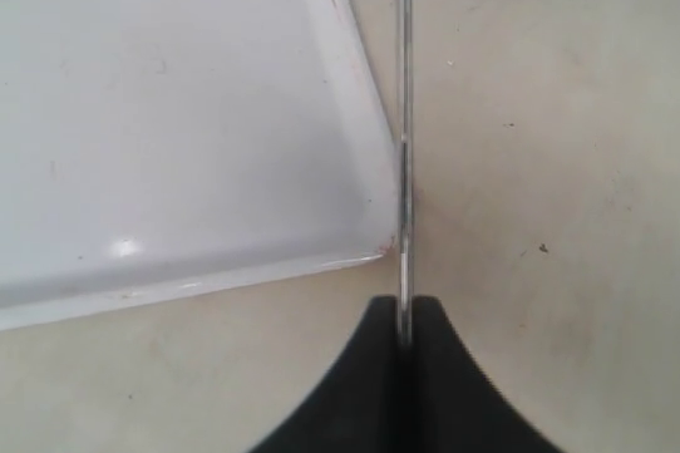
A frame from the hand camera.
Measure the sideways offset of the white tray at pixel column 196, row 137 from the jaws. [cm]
left: 8.6 centimetres
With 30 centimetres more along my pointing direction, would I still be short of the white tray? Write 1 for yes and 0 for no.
0
